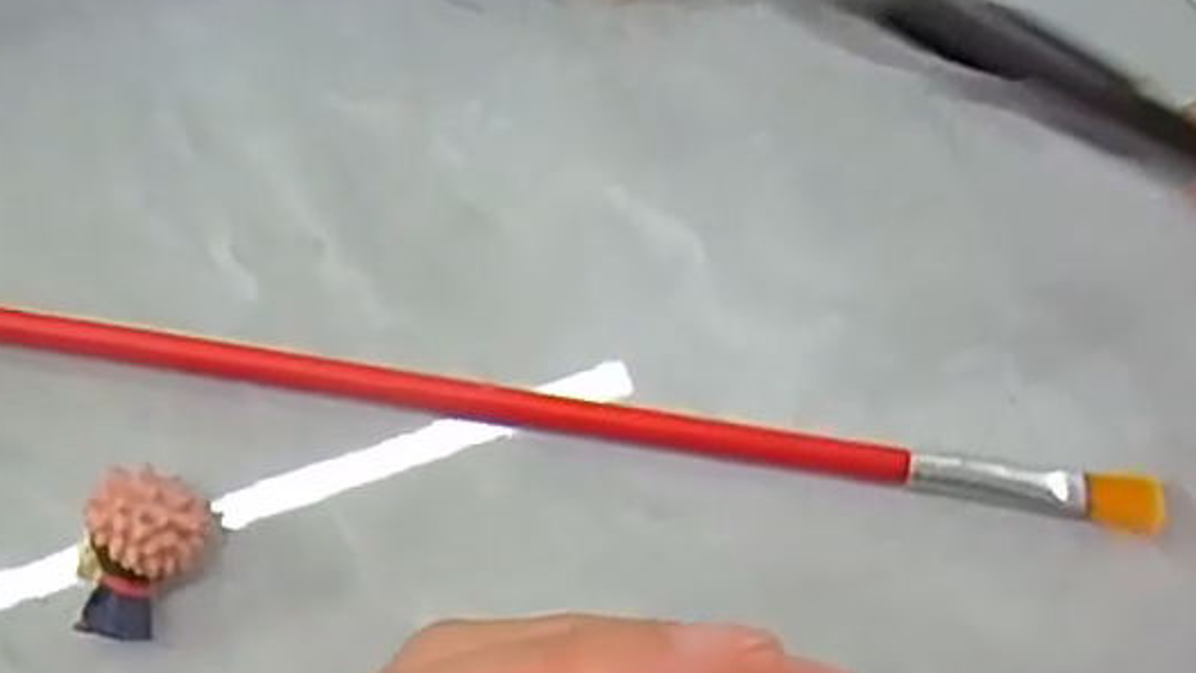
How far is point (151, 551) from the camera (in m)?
0.245
